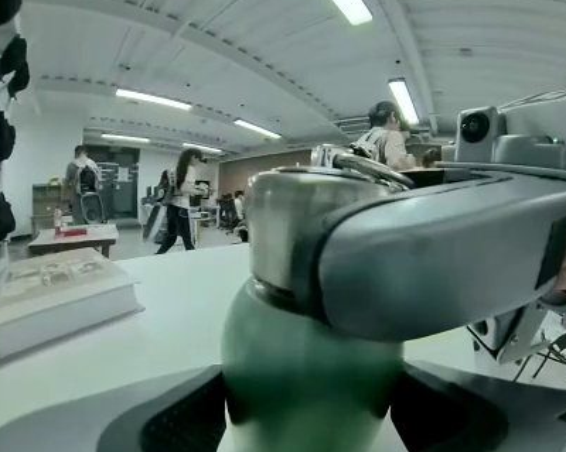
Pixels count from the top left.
Is the spot at pixel <372, 84> nearer the camera than the spot at pixel <408, 144> is? True or false?
True
what is distance of the spot at pixel <310, 69> to the camera
Round it. Reply in plain English.
9 feet.
What distance is the spot at pixel <251, 85> from the camera at? Round it. Reply in plain English.
It's roughly 11 feet from the lens.
Distance of the spot at pixel <286, 298> from camera < 0.32 feet? True or false?
True
How far is the spot at pixel <146, 287> from me, looking through this camera? Round it. Reply in plain English.
The depth is 1 foot.
